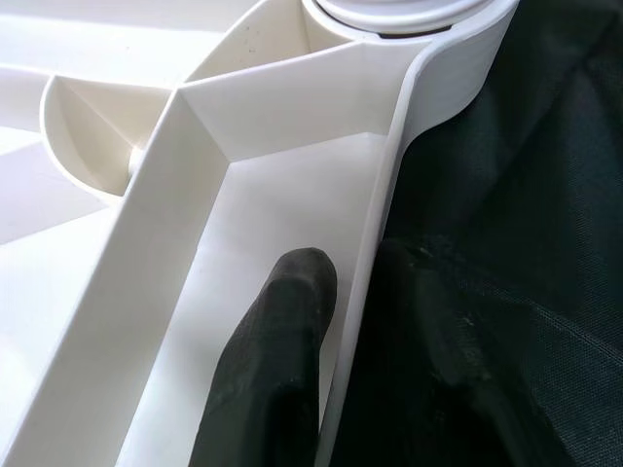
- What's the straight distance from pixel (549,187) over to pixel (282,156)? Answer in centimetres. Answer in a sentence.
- The distance of pixel (549,187) from pixel (282,156) is about 8.4 centimetres.
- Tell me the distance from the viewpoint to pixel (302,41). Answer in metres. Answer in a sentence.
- Along the camera's viewing axis, pixel (302,41) is 0.116 metres out.
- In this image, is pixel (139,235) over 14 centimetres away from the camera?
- No.
